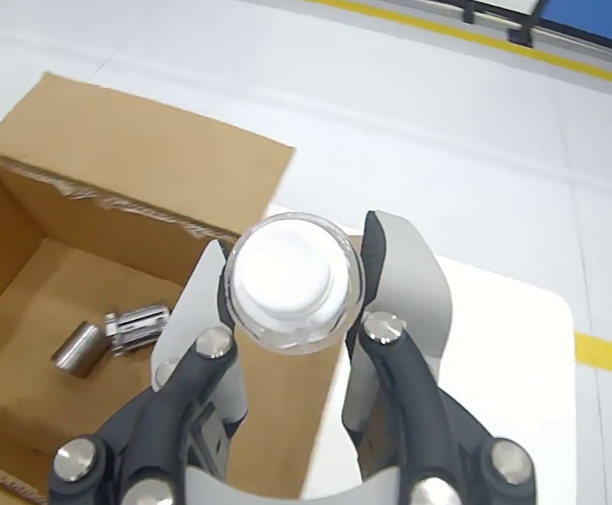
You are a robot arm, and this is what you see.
* **true distance point (111, 321) to point (319, 282):** 39 centimetres
* **true distance the cylinder at pixel (76, 349) to the white cap at pixel (291, 284):** 40 centimetres
* **true distance point (463, 51) to point (241, 51):** 110 centimetres
